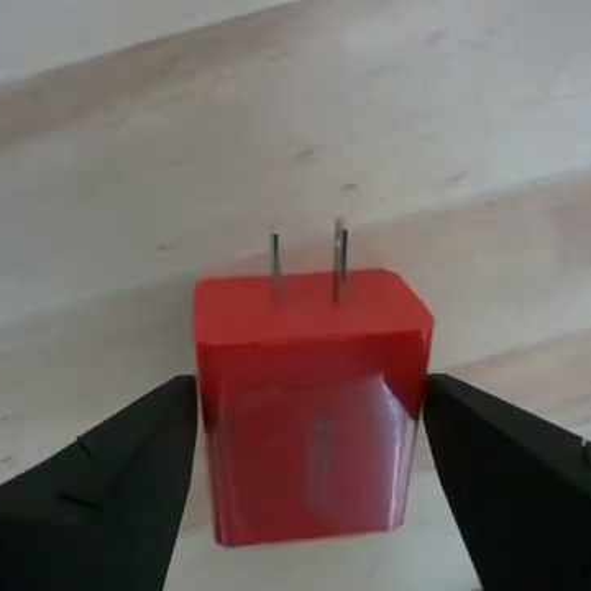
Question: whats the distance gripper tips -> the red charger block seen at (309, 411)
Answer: 0.009 m.

